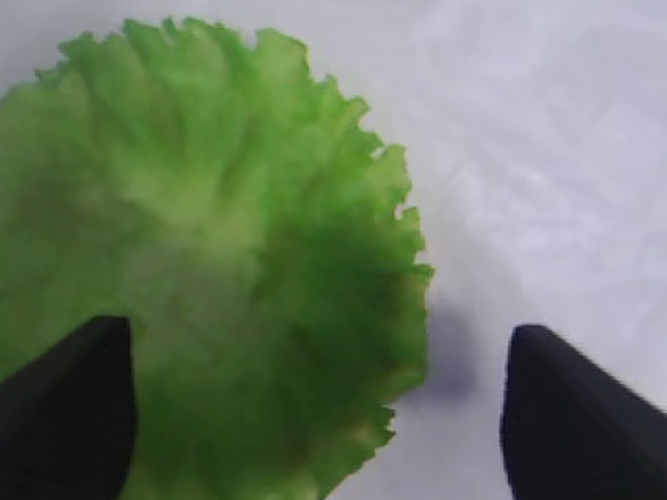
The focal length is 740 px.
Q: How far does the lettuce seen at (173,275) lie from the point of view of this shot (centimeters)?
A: 16.7 centimeters
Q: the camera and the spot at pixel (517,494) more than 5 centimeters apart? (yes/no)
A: Yes
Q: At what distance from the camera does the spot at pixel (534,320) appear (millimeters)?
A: 173 millimeters
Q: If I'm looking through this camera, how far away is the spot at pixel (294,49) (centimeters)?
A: 15.4 centimeters
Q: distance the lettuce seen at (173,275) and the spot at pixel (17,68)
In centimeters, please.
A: 7.0 centimeters
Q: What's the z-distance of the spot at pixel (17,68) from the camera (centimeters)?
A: 18.6 centimeters
